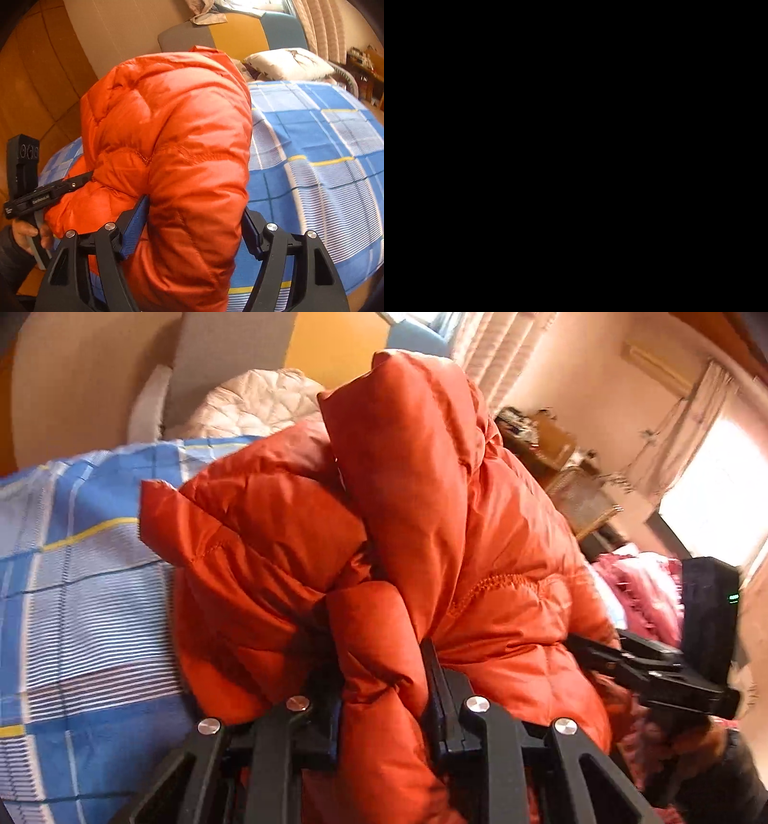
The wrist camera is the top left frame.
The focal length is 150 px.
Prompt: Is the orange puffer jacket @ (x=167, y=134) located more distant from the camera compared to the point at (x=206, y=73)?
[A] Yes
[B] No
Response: B

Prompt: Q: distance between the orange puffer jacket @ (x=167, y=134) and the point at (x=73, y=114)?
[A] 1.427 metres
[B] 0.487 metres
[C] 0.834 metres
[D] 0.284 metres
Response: A

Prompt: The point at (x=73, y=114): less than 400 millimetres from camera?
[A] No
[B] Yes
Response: A

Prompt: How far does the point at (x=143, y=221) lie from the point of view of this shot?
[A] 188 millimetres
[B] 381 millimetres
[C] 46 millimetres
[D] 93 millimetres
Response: D

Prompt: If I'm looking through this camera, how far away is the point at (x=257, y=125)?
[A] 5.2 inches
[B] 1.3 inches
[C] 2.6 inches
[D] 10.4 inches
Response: D

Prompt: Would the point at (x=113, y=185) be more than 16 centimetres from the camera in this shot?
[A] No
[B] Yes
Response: A

